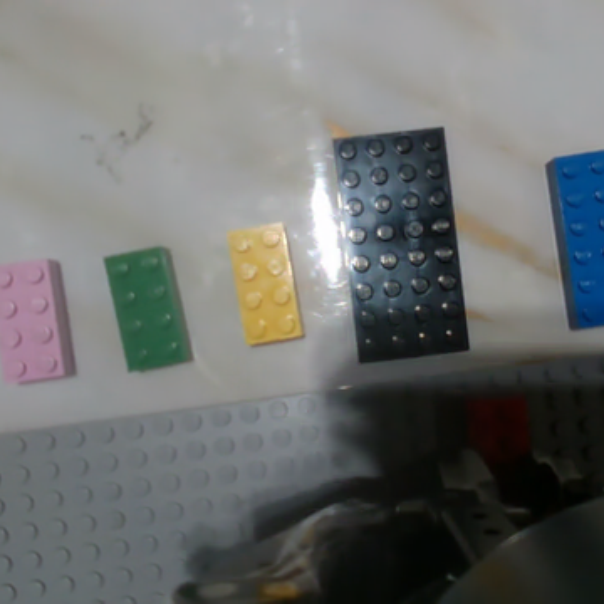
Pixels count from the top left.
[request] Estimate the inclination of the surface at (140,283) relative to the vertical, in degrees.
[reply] 86
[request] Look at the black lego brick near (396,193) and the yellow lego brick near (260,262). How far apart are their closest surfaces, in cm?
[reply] 1.5
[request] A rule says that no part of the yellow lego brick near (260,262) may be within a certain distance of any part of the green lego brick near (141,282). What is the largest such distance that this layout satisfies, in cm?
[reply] 1.5
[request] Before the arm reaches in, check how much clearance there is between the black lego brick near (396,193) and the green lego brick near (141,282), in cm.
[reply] 4.6
